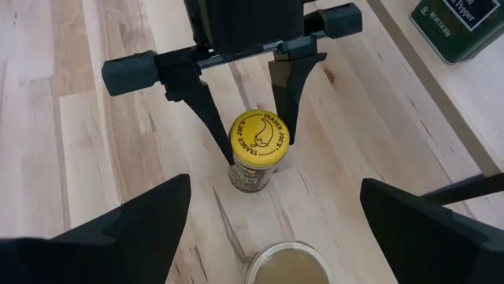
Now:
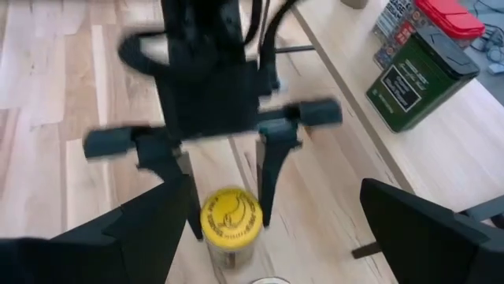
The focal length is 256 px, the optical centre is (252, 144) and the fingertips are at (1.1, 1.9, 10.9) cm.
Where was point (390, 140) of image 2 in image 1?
[444, 73]
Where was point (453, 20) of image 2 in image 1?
out of view
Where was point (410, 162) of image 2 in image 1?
[470, 101]
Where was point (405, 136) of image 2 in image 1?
[463, 68]
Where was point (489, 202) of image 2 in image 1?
out of view
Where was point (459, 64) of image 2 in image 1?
out of view
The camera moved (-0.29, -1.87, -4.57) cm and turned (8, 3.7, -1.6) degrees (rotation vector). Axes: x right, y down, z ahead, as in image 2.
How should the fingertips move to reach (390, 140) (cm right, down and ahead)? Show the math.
In image 1: (444, 73)
Lens distortion: small
With the camera's turn undone = (444, 73) rotated by (-8, -3.7, 1.6) degrees = (416, 117)
Shift in x = 416 - 390 = 26 px
Pixels from centre = 416 - 252 = 164 px
Depth = (focal length × move right - pixels from centre × move ahead) / shift = (256 × (-0.29) - 164 × (-4.57)) / 26 = (-74.24 - (-749.48)) / 26 = 675.24 / 26 = 26.0 cm
Right of the camera ≈ 14.2 cm
Down from the camera ≈ -0.4 cm
From the fingertips = (right, down, depth) - fingertips = (14.2, -0.4, 26.0) - (1.1, 1.9, 10.9) = (13.1, -2.3, 15.1) cm
Between the fingers? no
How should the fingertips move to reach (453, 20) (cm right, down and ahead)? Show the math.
In image 1: out of view, so can't triangulate
Depth ≈ 23.8 cm
Right of the camera ≈ 19.0 cm
Down from the camera ≈ -11.6 cm
From the fingertips = (right, down, depth) - fingertips = (19.0, -11.6, 23.8) - (1.1, 1.9, 10.9) = (17.9, -13.5, 12.9) cm
Between the fingers? no
